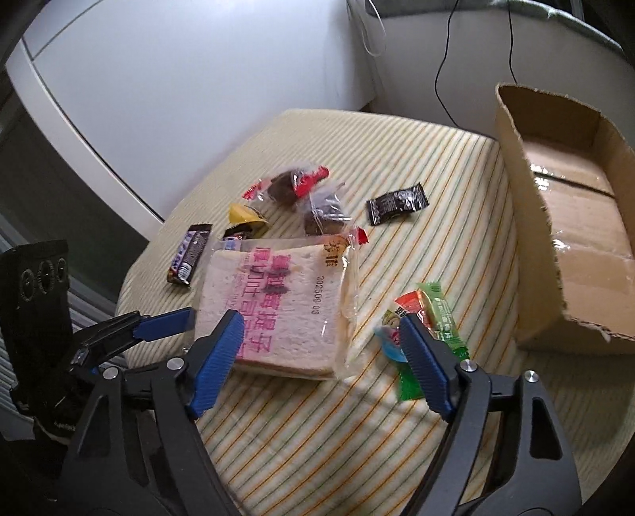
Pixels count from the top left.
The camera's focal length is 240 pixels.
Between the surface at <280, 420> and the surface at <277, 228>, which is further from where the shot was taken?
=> the surface at <277, 228>
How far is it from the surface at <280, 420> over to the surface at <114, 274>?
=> 43.9 cm
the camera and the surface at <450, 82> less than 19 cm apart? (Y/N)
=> N
